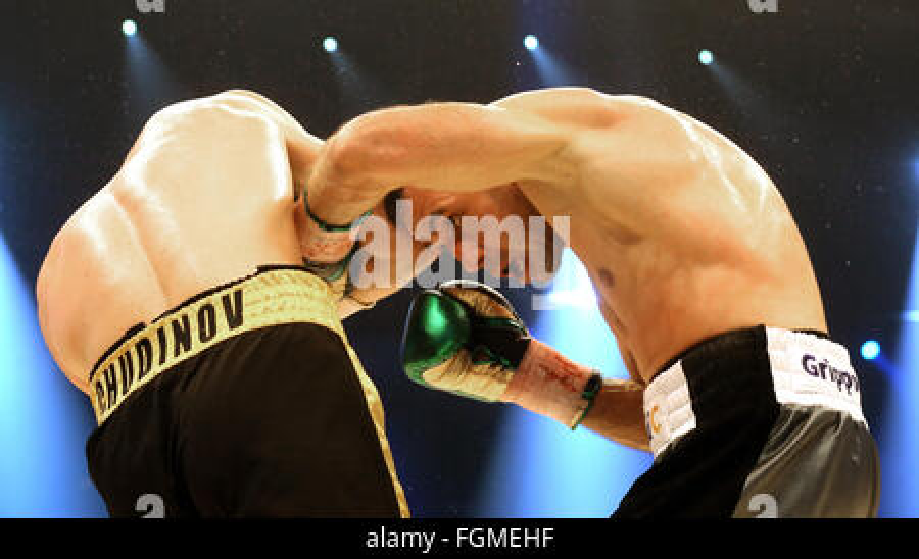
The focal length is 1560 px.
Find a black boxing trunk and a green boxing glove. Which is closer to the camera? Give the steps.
Black boxing trunk: at (242, 411), depth ≈ 182.6 cm
Green boxing glove: at (491, 353), depth ≈ 258.9 cm
Compare the depths: 182.6 < 258.9
Closer: black boxing trunk
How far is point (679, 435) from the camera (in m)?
2.00
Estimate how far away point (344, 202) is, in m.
2.17
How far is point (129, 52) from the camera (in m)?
3.34
